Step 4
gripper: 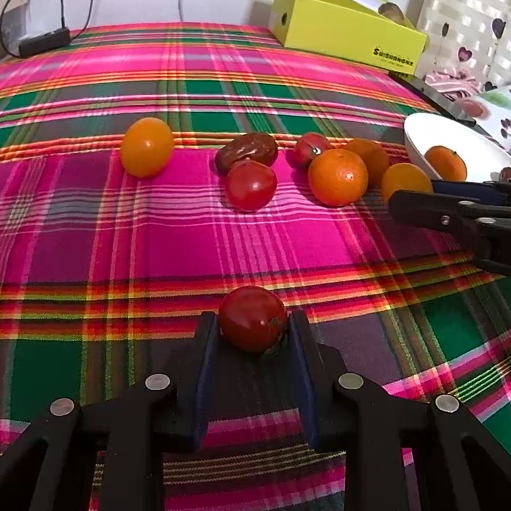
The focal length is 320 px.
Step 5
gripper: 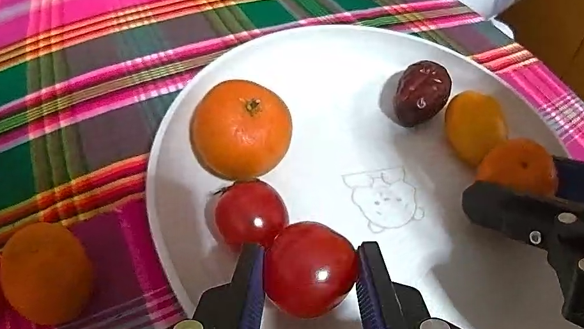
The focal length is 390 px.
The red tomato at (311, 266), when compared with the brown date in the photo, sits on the left.
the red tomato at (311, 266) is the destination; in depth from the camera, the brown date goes closer
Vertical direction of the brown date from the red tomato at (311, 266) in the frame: up
